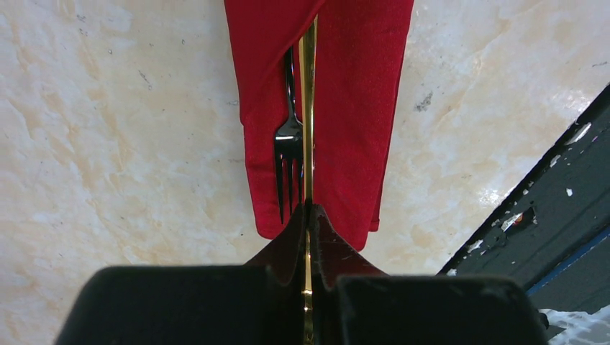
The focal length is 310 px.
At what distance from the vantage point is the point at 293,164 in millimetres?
182

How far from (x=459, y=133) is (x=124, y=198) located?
23.2 cm

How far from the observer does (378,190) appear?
0.18 m

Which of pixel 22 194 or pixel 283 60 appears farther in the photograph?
pixel 22 194

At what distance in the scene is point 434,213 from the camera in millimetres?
208

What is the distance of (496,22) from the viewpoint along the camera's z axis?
14.3 centimetres

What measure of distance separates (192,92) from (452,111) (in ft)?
0.48

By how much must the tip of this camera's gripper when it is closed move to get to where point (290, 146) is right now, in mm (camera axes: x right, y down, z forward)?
(-11, -34, 29)

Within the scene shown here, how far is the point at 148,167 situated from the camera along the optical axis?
8.28 inches

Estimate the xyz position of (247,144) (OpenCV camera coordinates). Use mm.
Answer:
(-36, -16, 179)

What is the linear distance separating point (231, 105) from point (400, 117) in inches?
3.79

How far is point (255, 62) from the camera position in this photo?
0.14 meters

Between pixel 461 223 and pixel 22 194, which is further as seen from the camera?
pixel 22 194

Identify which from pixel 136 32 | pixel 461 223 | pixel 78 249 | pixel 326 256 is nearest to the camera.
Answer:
pixel 326 256

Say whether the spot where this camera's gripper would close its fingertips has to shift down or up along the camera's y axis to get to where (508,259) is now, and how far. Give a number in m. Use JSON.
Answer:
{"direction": "down", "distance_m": 0.043}

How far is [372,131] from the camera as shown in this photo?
0.16 metres

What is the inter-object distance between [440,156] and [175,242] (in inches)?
8.18

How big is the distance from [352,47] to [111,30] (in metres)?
0.13

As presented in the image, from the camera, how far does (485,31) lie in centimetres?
14.6

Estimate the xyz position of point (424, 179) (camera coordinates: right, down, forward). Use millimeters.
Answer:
(72, 4, 194)

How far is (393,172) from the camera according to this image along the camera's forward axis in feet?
0.63

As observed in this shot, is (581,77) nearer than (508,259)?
Yes

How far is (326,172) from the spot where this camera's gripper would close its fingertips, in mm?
34

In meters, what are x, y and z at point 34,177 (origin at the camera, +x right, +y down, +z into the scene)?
(-0.203, 0.004, 0.226)

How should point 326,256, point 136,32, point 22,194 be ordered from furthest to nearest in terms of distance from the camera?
point 22,194
point 136,32
point 326,256

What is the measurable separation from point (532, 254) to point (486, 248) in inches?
1.24

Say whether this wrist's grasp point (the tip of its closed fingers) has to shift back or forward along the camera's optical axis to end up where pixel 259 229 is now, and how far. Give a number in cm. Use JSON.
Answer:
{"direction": "forward", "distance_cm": 5.3}
